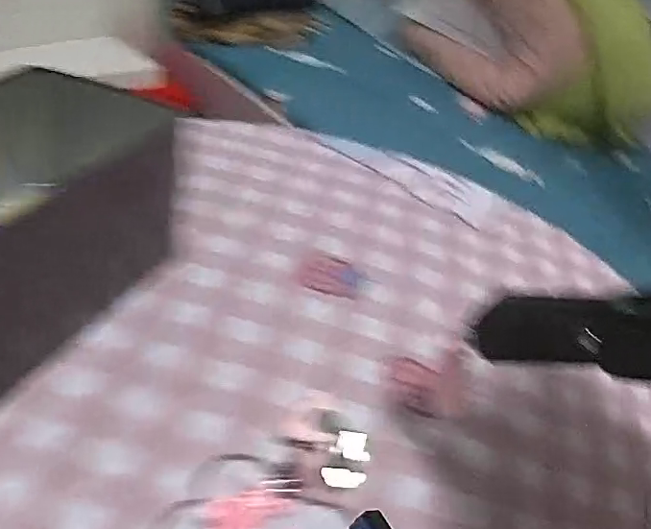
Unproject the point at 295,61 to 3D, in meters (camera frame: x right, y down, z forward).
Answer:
(-0.048, -0.474, 1.339)

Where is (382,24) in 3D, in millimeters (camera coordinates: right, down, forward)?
(202, -709, 1662)

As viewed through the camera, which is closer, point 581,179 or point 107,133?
point 107,133

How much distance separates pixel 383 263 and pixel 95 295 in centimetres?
13.9

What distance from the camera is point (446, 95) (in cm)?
141.7

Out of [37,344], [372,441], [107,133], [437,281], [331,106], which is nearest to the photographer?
[37,344]

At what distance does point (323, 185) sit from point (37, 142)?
0.503 ft

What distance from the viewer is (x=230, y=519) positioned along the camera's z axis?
0.544 ft

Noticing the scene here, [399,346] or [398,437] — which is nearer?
[398,437]

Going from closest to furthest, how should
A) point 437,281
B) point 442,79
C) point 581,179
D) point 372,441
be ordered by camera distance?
point 372,441 < point 437,281 < point 581,179 < point 442,79

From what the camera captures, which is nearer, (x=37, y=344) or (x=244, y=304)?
(x=37, y=344)

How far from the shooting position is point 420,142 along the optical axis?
1142 millimetres

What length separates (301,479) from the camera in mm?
184

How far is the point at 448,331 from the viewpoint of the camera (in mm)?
261

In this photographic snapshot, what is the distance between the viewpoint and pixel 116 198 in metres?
0.195

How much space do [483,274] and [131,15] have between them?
143.9 centimetres

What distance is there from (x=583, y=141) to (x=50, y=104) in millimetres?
1463

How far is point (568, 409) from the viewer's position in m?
0.244

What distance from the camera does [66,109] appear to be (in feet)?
0.798

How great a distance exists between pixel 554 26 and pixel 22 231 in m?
1.432

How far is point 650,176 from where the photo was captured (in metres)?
1.462

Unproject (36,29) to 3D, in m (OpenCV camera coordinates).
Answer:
(-0.675, -0.632, 1.300)
